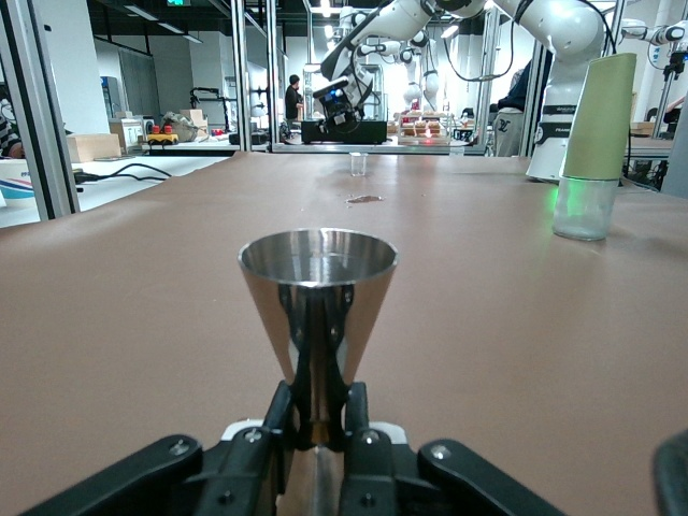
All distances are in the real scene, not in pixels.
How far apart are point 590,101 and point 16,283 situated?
0.699 metres

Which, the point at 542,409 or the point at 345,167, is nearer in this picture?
the point at 542,409

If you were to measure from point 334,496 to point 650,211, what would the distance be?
84.3 cm

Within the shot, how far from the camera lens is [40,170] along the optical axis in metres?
0.579

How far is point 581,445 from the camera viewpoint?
21.6 cm

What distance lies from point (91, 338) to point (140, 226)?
0.352m

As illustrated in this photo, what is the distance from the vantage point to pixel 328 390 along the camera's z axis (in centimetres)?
12.5

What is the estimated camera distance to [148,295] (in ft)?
1.272

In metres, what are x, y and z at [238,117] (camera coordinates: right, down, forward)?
(-0.447, -0.593, 1.699)

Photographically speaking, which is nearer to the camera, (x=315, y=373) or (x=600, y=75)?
(x=315, y=373)

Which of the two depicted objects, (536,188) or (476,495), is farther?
(536,188)

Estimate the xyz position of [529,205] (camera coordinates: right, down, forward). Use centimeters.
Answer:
(35.1, -10.9, 80.0)

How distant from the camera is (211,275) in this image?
437 millimetres

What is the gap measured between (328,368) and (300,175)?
1079 mm

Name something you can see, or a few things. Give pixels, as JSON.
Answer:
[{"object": "clear cup", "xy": [359, 162]}]

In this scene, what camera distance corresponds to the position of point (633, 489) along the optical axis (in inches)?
7.48

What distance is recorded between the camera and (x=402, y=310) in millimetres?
366

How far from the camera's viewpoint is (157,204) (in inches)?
30.46
